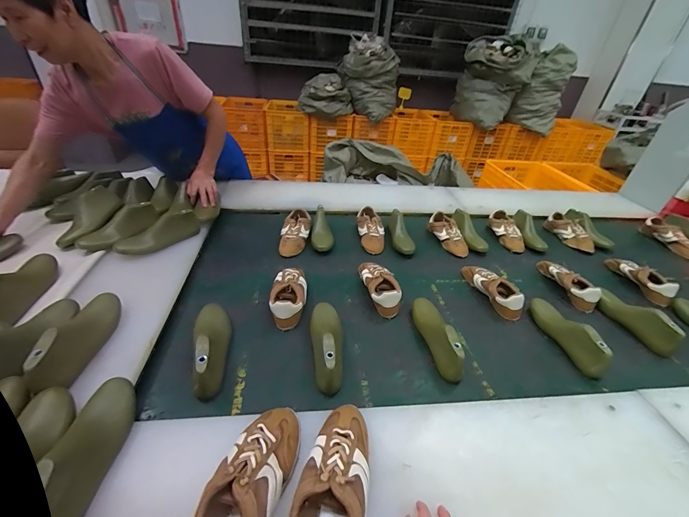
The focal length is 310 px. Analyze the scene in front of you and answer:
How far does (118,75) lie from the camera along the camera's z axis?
34.61 inches

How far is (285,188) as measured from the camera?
134.0 cm

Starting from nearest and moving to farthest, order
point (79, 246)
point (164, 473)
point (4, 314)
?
point (164, 473) → point (4, 314) → point (79, 246)

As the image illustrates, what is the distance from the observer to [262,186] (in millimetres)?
1341

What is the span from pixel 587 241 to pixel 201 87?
1502 millimetres

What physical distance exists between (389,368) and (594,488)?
0.381 metres

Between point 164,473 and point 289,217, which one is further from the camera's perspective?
point 289,217

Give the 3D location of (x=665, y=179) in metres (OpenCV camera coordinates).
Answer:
(1.484, -0.363, 1.437)

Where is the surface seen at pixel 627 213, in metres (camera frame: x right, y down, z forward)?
(1.363, -0.216, 1.496)

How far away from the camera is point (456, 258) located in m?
1.114

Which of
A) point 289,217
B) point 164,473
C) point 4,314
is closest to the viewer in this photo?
point 164,473

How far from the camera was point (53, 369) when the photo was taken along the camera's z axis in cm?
53.0

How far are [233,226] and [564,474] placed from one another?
3.612ft

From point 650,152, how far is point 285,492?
6.806 feet

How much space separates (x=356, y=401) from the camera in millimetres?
633

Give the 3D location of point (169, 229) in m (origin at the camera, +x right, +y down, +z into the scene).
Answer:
(-0.524, -0.088, 0.928)

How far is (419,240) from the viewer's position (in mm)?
1194

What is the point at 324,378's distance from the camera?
61.3cm

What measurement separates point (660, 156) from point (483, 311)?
1371 mm

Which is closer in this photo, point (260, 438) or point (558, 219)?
point (260, 438)

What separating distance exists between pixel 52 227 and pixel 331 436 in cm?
102.9

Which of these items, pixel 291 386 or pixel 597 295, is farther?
pixel 597 295

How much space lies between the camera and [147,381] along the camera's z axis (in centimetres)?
63.0
